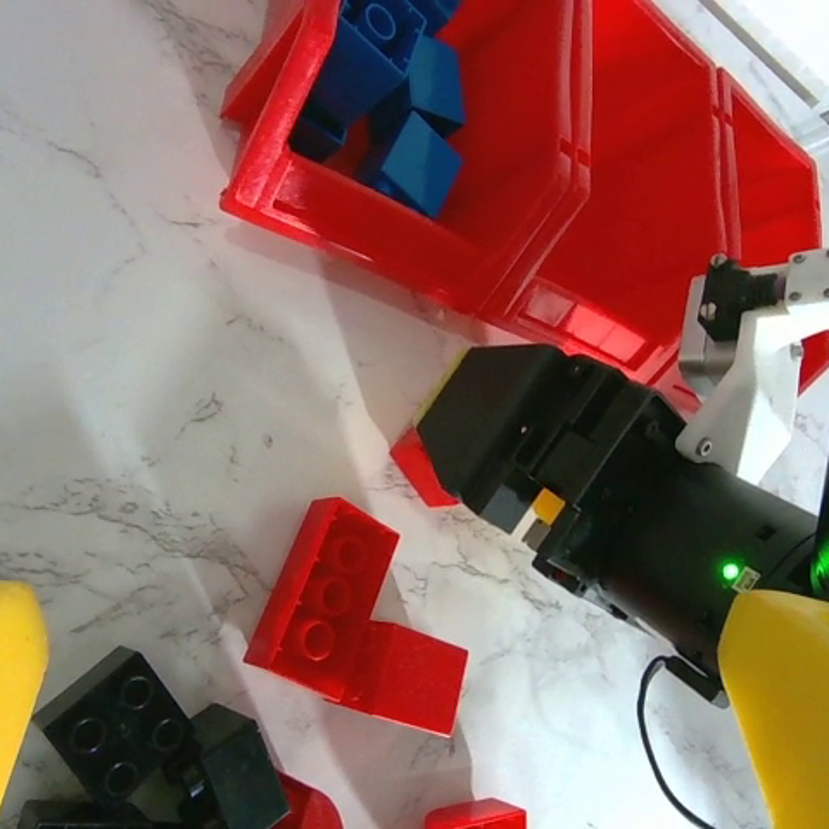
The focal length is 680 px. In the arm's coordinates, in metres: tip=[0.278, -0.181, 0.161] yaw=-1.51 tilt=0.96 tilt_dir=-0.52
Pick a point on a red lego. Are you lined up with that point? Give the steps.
Red lego: at (303, 802)
Where the gripper would land if lowered straight down: (92, 592)
Gap right in the picture ~ 0.062 m
Gap up in the picture ~ -0.063 m
Picture right, in the arm's axes = (cos(yaw), sin(yaw)) = (cos(-1.51), sin(-1.51)) = (0.061, -0.998)
Picture up, in the arm's axes = (-sin(yaw), cos(yaw)) = (0.998, 0.061)
Move = gap right * picture right + gap up * picture up = 0.062 * (0.061, -0.998) + (-0.063) * (0.998, 0.061) = (-0.059, -0.066) m
New position = tip + move = (0.278, -0.181) + (-0.059, -0.066) = (0.219, -0.247) m
Distance to move = sqrt((-0.059)**2 + (-0.066)**2) = 0.089 m
Lined up (within 0.02 m)? 0.089 >= 0.02, so no
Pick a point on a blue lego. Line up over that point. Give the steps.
Blue lego: at (415, 168)
Where the gripper would land if lowered straight down: (92, 592)
Gap right in the picture ~ 0.102 m
Gap up in the picture ~ 0.171 m
Picture right, in the arm's axes = (cos(yaw), sin(yaw)) = (cos(-1.51), sin(-1.51)) = (0.061, -0.998)
Picture up, in the arm's axes = (-sin(yaw), cos(yaw)) = (0.998, 0.061)
Move = gap right * picture right + gap up * picture up = 0.102 * (0.061, -0.998) + 0.171 * (0.998, 0.061) = (0.177, -0.091) m
New position = tip + move = (0.278, -0.181) + (0.177, -0.091) = (0.455, -0.272) m
Distance to move = sqrt(0.177**2 + (-0.091)**2) = 0.199 m
Lined up to begin with (within 0.02 m)? 0.199 >= 0.02, so no
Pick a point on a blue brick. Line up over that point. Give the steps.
Blue brick: at (365, 68)
Where the gripper would land if lowered straight down: (92, 592)
Gap right in the picture ~ 0.058 m
Gap up in the picture ~ 0.183 m
Picture right, in the arm's axes = (cos(yaw), sin(yaw)) = (cos(-1.51), sin(-1.51)) = (0.061, -0.998)
Picture up, in the arm's axes = (-sin(yaw), cos(yaw)) = (0.998, 0.061)
Move = gap right * picture right + gap up * picture up = 0.058 * (0.061, -0.998) + 0.183 * (0.998, 0.061) = (0.186, -0.047) m
New position = tip + move = (0.278, -0.181) + (0.186, -0.047) = (0.464, -0.228) m
Distance to move = sqrt(0.186**2 + (-0.047)**2) = 0.192 m
Lined up to begin with (within 0.02 m)? 0.192 >= 0.02, so no
